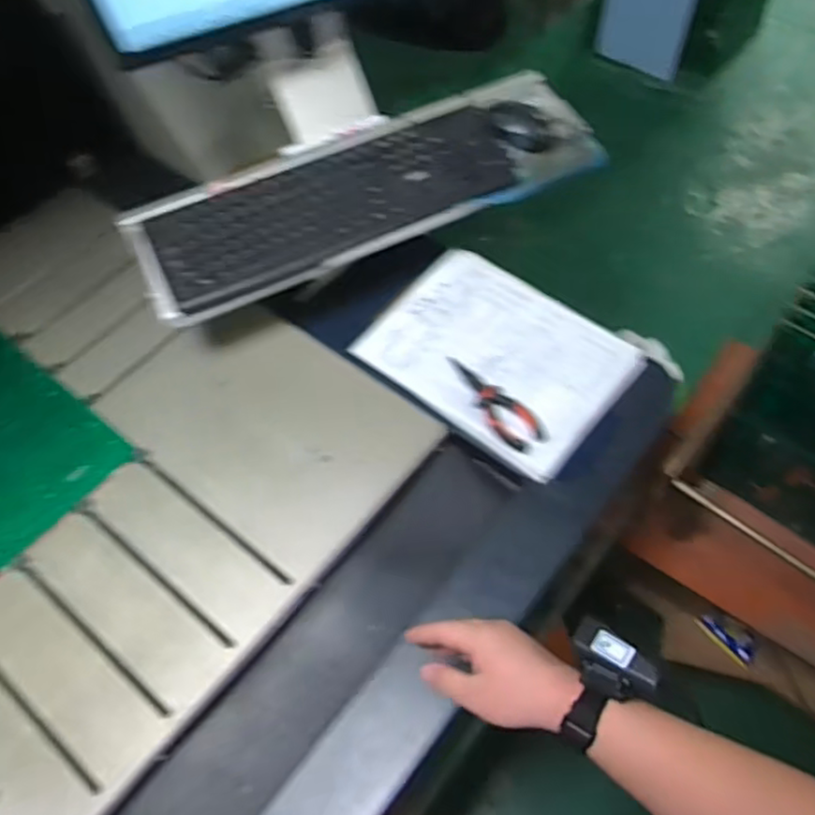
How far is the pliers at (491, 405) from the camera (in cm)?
79.6
